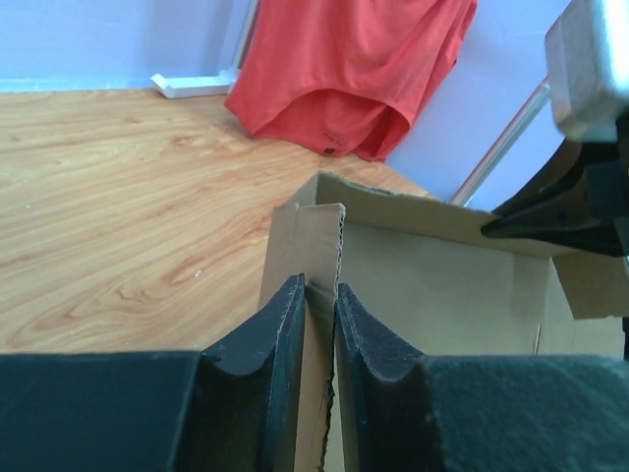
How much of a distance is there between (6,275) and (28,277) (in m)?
0.01

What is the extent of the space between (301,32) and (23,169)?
0.38 metres

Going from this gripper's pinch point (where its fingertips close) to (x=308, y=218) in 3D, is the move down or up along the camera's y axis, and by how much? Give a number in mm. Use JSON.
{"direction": "up", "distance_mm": 27}

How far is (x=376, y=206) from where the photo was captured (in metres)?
0.23

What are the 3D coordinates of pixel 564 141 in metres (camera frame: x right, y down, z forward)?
(0.119, -0.048, 0.186)

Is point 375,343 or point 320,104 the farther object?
point 320,104

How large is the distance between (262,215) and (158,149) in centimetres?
16.5

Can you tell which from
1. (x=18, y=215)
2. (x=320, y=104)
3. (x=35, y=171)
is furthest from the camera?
(x=320, y=104)

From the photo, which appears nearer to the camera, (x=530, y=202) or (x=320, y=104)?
(x=530, y=202)

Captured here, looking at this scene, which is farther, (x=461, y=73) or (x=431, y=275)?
(x=461, y=73)

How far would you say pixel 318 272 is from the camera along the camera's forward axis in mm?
138

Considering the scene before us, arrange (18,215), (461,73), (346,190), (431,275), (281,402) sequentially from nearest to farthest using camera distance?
(281,402)
(346,190)
(431,275)
(18,215)
(461,73)

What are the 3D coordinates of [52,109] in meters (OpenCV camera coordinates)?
(-0.333, -0.161, 0.472)

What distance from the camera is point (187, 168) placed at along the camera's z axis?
0.49 m

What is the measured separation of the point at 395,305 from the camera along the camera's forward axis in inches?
10.30

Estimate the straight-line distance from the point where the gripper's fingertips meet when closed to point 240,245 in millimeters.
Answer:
285

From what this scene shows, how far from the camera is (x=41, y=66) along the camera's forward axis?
49.2 centimetres

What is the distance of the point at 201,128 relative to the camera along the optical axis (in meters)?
0.59

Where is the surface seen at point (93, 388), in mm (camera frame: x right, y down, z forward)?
(-19, 13, 32)

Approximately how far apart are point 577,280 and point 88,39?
0.64 meters

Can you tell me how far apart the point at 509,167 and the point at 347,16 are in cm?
41.4

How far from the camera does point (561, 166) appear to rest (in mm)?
188

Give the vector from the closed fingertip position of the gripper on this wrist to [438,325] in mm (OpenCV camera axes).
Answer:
(85, 43, 124)

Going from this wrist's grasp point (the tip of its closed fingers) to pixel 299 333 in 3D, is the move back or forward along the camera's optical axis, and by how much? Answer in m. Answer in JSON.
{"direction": "back", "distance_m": 0.039}

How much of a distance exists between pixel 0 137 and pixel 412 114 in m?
0.58

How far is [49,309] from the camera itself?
28.2cm

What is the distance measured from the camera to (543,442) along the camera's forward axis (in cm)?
3.0
